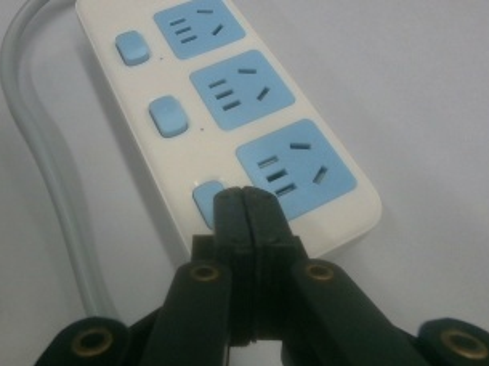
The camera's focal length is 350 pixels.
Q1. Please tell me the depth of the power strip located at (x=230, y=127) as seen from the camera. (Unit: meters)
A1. 0.137 meters.

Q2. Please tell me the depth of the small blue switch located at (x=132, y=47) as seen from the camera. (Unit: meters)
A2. 0.153 meters.

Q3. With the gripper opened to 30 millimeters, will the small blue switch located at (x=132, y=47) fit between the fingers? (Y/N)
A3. Y.

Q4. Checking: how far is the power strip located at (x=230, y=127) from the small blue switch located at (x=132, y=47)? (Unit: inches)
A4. 2.3 inches.

